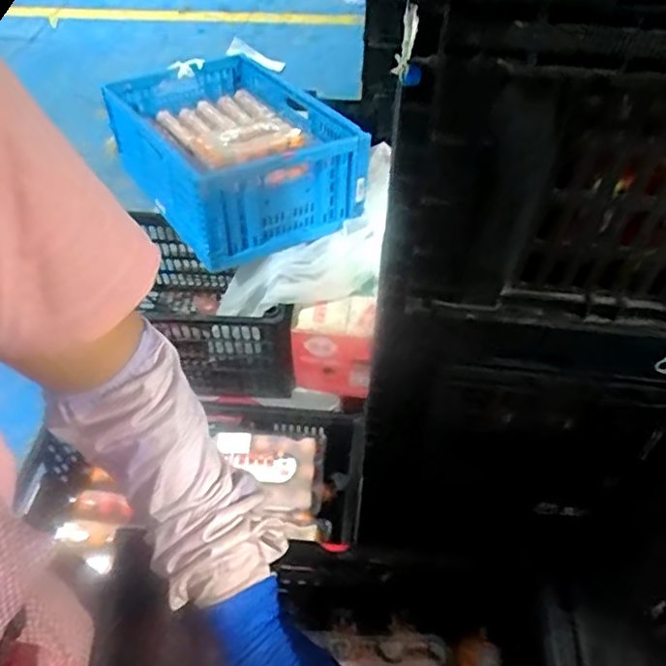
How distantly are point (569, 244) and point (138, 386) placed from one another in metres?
0.303

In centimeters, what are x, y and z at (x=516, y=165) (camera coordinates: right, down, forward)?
(9.1, -8.4, 29.5)

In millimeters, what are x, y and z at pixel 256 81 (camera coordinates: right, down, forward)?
(-189, -618, 1456)

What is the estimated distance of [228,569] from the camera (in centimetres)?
43.4

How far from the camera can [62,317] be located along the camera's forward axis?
1.068ft

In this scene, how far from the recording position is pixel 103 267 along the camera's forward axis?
1.045 ft

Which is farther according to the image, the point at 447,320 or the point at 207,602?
the point at 207,602

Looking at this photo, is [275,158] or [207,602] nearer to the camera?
[207,602]

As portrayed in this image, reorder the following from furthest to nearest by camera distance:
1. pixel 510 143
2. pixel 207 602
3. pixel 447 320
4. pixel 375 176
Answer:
pixel 375 176
pixel 207 602
pixel 447 320
pixel 510 143

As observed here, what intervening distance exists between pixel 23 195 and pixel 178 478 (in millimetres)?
243

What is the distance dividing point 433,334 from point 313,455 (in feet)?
2.434

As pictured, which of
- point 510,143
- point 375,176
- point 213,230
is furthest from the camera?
point 375,176

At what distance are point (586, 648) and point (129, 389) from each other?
16.10 inches

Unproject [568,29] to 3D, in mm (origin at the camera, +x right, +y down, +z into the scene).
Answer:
(92, -119, 232)

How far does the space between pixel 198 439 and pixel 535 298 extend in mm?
265

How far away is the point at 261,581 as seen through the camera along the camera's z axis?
1.483 ft

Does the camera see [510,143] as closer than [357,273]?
Yes

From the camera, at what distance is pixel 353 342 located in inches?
46.86

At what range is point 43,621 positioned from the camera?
410 millimetres

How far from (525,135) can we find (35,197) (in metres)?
0.232

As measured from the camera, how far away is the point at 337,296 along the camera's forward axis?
1.231 meters

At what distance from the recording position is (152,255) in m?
0.350

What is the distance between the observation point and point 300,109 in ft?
4.501
